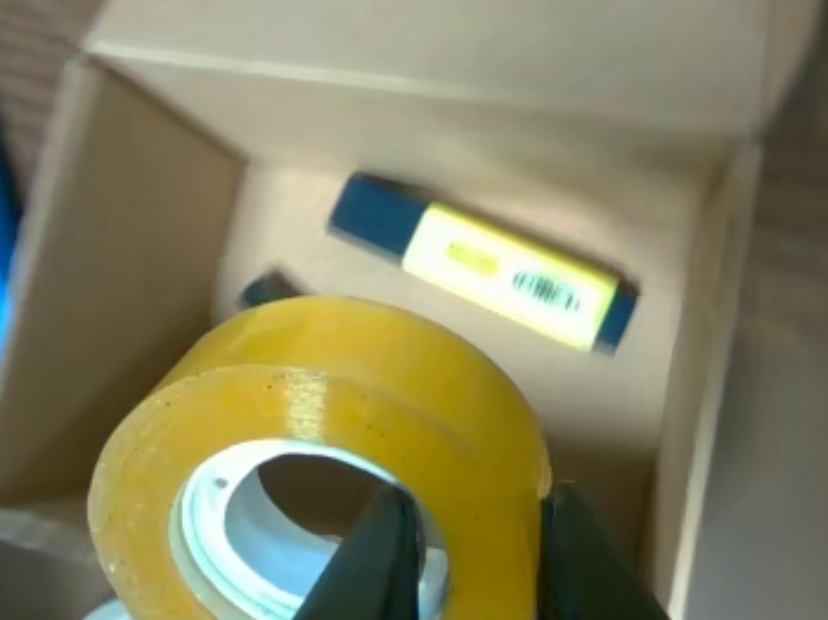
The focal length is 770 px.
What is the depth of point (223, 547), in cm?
10.1
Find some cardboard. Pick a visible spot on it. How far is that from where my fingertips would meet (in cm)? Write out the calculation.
Where the fingertips would meet: at (471, 546), depth ≈ 9.5 cm
Cardboard: at (497, 20), depth ≈ 19.4 cm
Forward = object depth - fingertip depth = 19.4 - 9.5 = 9.9 cm
Right of the fingertips ≈ 0.6 cm
Down from the fingertips ≈ -9.7 cm
Distance = sqrt(forward^2 + right^2 + down^2) = sqrt(9.9^2 + 0.6^2 + (-9.7)^2) = 13.9 cm
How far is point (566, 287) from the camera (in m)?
0.266
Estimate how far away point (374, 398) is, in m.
0.085
